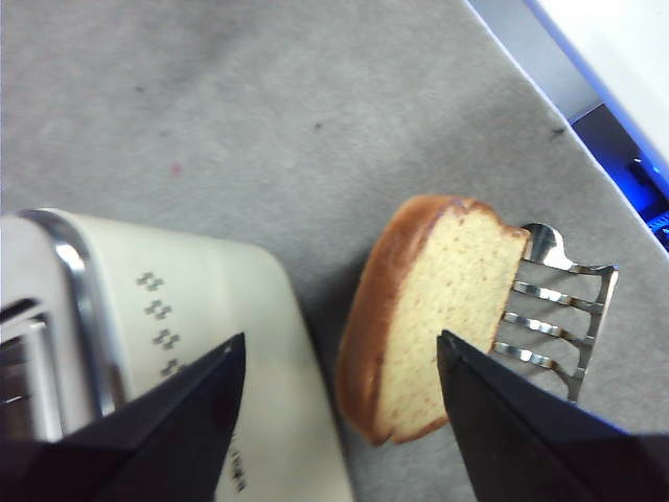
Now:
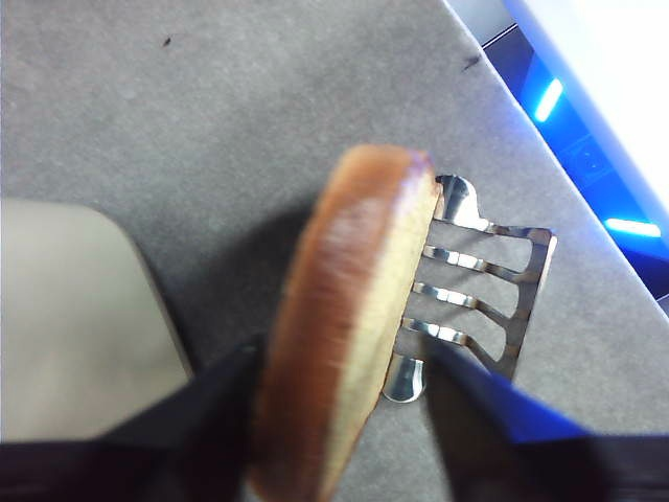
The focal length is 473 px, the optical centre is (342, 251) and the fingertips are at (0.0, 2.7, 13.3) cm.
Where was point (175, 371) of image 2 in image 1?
[311, 372]
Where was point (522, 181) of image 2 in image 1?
[603, 229]
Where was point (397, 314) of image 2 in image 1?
[478, 330]
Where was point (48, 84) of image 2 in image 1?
[233, 157]
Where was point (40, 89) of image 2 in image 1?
[227, 161]
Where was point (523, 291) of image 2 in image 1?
[593, 319]
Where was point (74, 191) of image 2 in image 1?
[244, 235]
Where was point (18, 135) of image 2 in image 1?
[209, 194]
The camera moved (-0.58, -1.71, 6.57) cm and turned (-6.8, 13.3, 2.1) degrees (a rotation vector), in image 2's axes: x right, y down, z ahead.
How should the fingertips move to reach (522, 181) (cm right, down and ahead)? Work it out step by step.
Same point in image 1: (603, 229)
Lens distortion: small
With the camera's turn undone = (603, 229) rotated by (6.8, -13.3, -2.1) degrees = (474, 170)
Shift in x = 474 − 522 = -48 px
Pixels from centre = 474 − 342 = 132 px
Depth = (focal length × move right − pixels from centre × move ahead) / shift = (473 × (-0.58) − 132 × 6.57) / (-48) = (-274.34 − 867.24) / (-48) = -1141.58 / (-48) = 23.8 cm
Right of the camera = (x − centre x) × depth / focal length = (522 − 342) × 23.8 / 473 = 9.1 cm
Down from the camera = (y − centre y) × depth / focal length = (181 − 251) × 23.8 / 473 = -3.5 cm
Offset = (right, down, depth) − fingertips = (9.1, -3.5, 23.8) − (0.0, 2.7, 13.3) = (9.1, -6.2, 10.5) cm
Between the fingers? no
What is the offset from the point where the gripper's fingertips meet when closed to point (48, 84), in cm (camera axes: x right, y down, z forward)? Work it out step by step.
Same point in image 1: (233, 157)
Lens distortion: small
With the camera's turn undone = (233, 157) rotated by (6.8, -13.3, -2.1) degrees = (97, 92)
Shift in x = 97 − 48 = 49 px
Pixels from centre = 97 − 342 = -245 px
Depth = (focal length × move right − pixels from centre × move ahead) / shift = (473 × (-0.58) − (-245) × 6.57) / 49 = (-274.34 − (-1609.65)) / 49 = 1335.31 / 49 = 27.3 cm
Right of the camera ≈ -16.8 cm
Down from the camera ≈ -9.6 cm
Offset = (right, down, depth) − fingertips = (-16.8, -9.6, 27.3) − (0.0, 2.7, 13.3) = (-16.8, -12.3, 14.0) cm
Between the fingers? no
